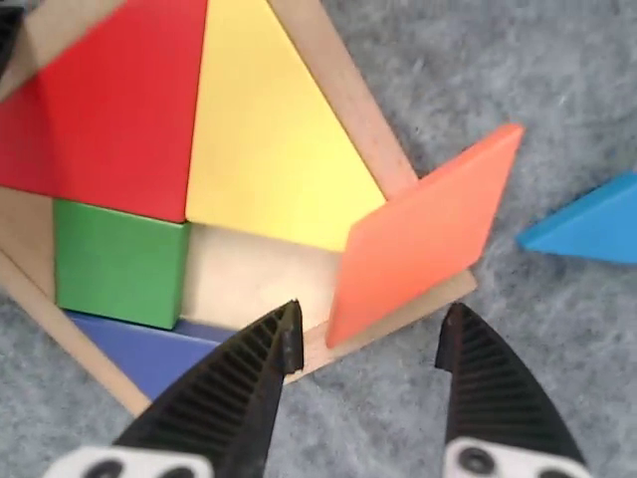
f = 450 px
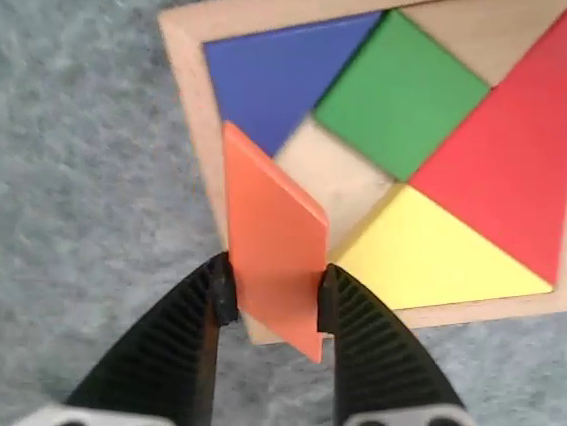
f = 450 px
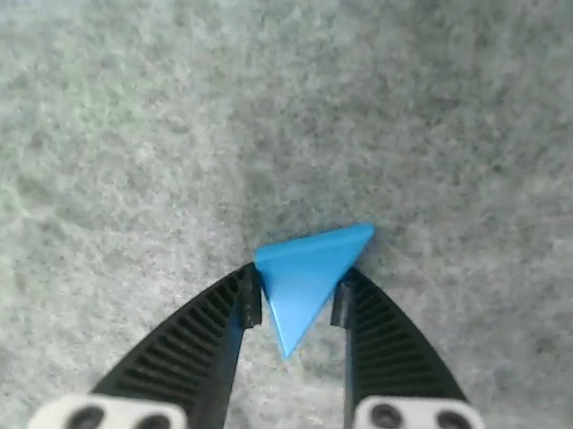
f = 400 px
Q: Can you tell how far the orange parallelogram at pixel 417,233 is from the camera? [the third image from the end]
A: Roughly 13.9 cm
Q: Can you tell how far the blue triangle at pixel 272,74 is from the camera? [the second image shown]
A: Roughly 13.3 cm
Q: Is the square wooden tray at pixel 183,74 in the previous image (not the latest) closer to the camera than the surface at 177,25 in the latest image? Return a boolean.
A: False
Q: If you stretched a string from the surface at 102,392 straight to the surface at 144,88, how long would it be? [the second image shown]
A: Roughly 9.1 cm
